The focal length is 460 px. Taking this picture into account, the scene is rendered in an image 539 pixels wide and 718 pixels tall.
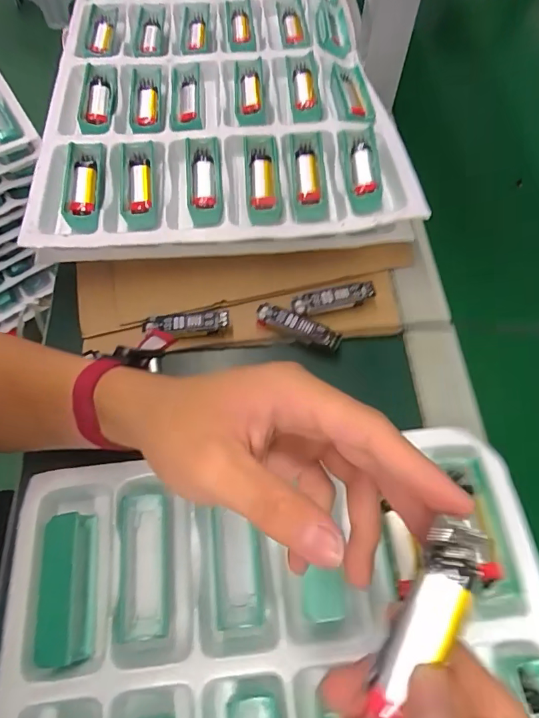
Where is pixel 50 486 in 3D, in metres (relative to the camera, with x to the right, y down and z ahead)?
(-0.144, 0.081, 0.309)

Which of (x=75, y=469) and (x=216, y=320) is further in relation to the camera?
(x=216, y=320)

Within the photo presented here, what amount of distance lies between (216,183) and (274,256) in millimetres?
80

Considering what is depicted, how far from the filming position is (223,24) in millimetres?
480

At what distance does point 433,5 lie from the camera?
108.7 centimetres

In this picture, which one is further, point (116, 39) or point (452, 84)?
point (452, 84)

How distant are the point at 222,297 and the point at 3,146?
1.169 ft

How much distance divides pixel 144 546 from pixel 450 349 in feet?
0.890

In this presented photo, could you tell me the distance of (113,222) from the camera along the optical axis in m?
0.354

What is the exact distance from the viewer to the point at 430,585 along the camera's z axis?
0.519 ft

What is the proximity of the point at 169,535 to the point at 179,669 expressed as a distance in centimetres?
7.0

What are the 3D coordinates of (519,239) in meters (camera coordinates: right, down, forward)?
(0.425, -0.209, 0.759)

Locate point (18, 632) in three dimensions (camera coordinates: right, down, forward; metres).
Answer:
(-0.145, 0.155, 0.279)

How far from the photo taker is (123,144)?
1.250 ft

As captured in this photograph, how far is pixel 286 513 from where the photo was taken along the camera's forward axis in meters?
0.176

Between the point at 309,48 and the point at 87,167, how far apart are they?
0.253m

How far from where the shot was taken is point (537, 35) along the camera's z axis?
119.4 centimetres

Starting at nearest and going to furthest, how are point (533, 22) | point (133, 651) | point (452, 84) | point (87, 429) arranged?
point (87, 429), point (133, 651), point (533, 22), point (452, 84)

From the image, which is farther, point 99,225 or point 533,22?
point 533,22

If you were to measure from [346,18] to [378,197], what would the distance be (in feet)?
0.962

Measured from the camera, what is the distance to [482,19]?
3.741 feet

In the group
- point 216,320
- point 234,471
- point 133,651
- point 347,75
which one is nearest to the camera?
point 234,471

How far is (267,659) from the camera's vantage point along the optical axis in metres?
0.275
